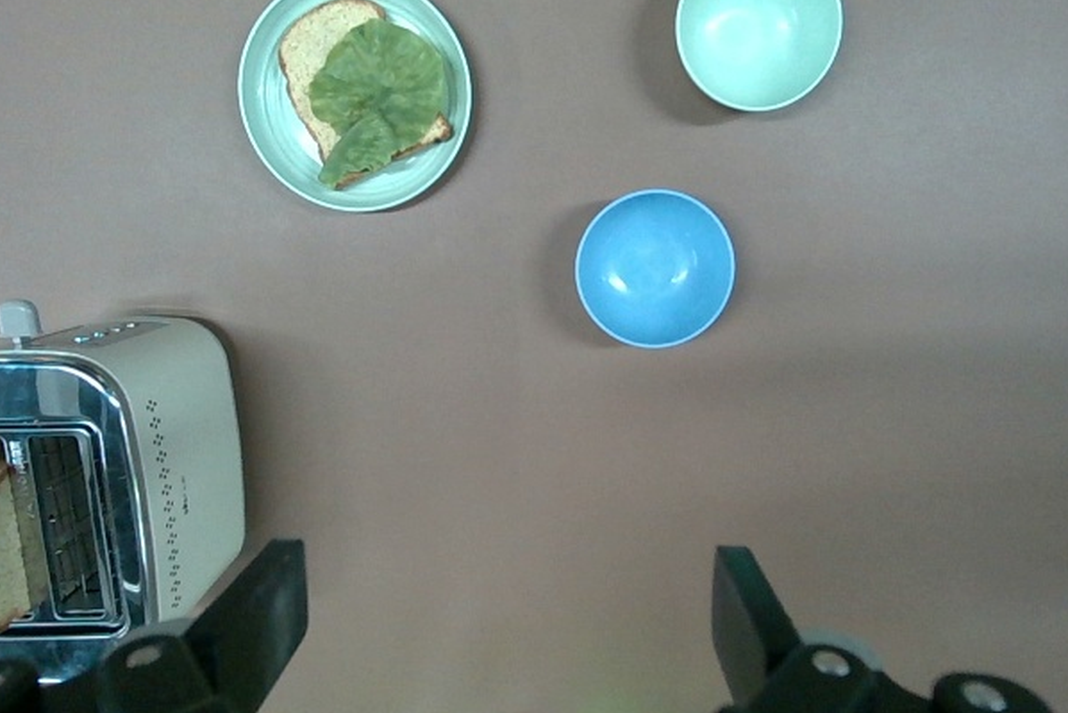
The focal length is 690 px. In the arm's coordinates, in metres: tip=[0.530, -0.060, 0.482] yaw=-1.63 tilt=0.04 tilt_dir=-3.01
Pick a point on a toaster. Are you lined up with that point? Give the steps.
Toaster: pixel (109, 417)
Going straight down, the gripper lands at: (539, 321)
Error right in the image ~ -0.295 m
Error up in the image ~ -0.039 m
Image right, in the arm's axes = (cos(yaw), sin(yaw)) = (cos(-1.63), sin(-1.63)) = (-0.059, -0.998)
Image up, in the arm's axes = (-sin(yaw), cos(yaw)) = (0.998, -0.059)
Move = error right * image right + error up * image up = -0.295 * (-0.059, -0.998) + (-0.039) * (0.998, -0.059) = (-0.022, 0.297) m
New position = tip + move = (0.530, -0.060) + (-0.022, 0.297) = (0.508, 0.237) m
Length of the move = sqrt((-0.022)**2 + 0.297**2) = 0.298 m
Lined up (within 0.02 m)? 0.298 >= 0.02, so no
